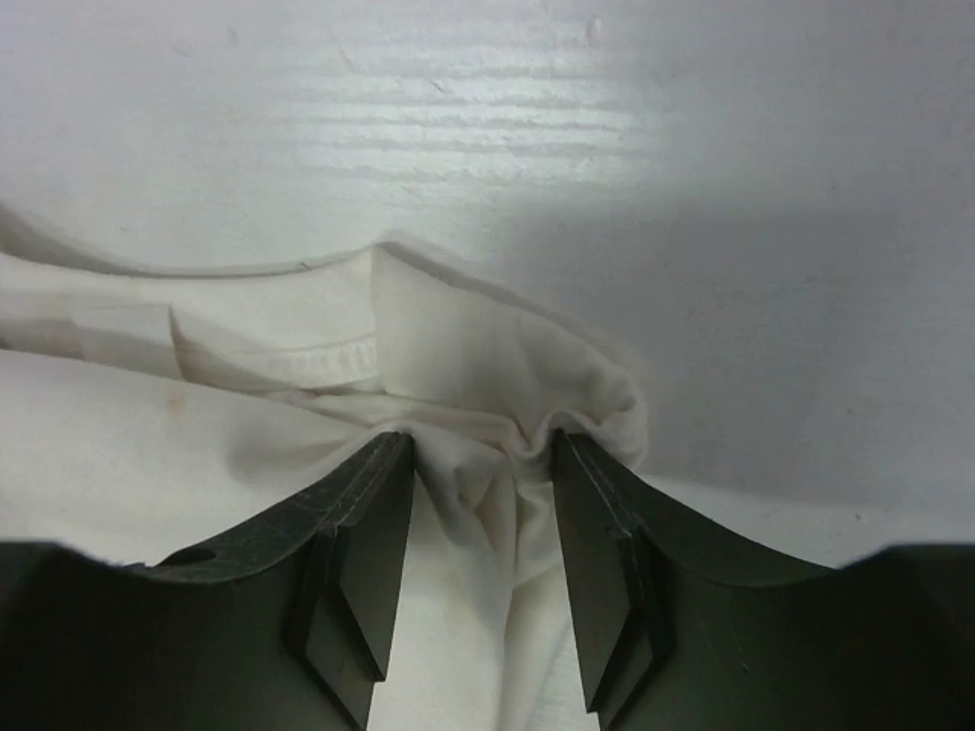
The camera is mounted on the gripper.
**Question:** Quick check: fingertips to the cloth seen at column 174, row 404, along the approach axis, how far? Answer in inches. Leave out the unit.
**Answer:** 0.4

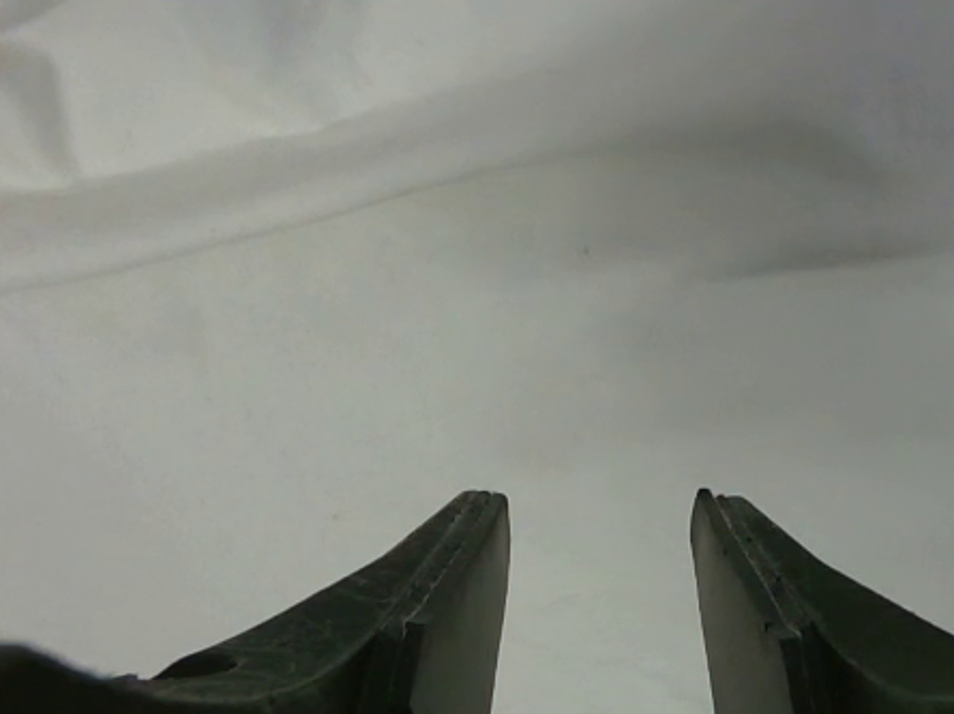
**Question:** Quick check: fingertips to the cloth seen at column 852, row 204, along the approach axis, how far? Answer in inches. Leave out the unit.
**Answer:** 2.7

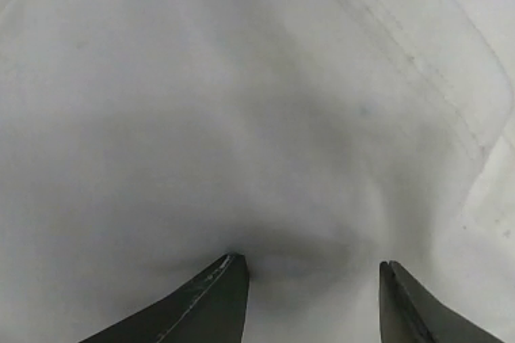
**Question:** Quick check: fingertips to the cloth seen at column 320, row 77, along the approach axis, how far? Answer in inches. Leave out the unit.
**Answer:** 1.4

